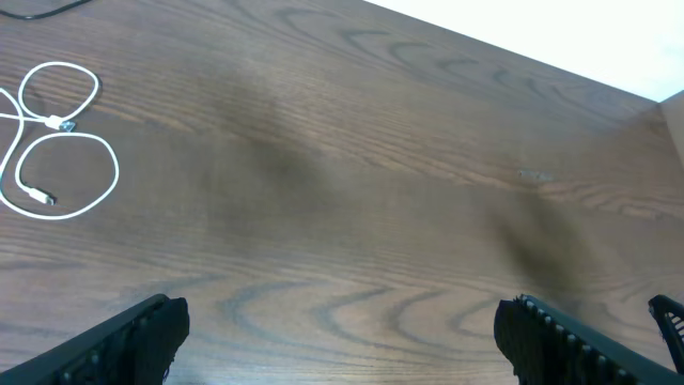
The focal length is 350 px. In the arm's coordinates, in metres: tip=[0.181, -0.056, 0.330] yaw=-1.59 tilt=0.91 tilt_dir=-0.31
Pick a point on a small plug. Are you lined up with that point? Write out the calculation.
Small plug: pixel (36, 194)
Where the gripper would land if it went straight down: (237, 332)
Error right in the image ≈ -0.225 m
Error up in the image ≈ 0.134 m
Image right, in the arm's axes = (cos(yaw), sin(yaw)) = (cos(-1.59), sin(-1.59)) = (-0.019, -1.000)
Image up, in the arm's axes = (-sin(yaw), cos(yaw)) = (1.000, -0.019)
Move = error right * image right + error up * image up = -0.225 * (-0.019, -1.000) + 0.134 * (1.000, -0.019) = (0.138, 0.222) m
New position = tip + move = (0.181, -0.056) + (0.138, 0.222) = (0.319, 0.166) m
Distance to move = sqrt(0.138^2 + 0.222^2) = 0.261 m
Lined up (within 0.02 m)? 0.261 >= 0.02, so no
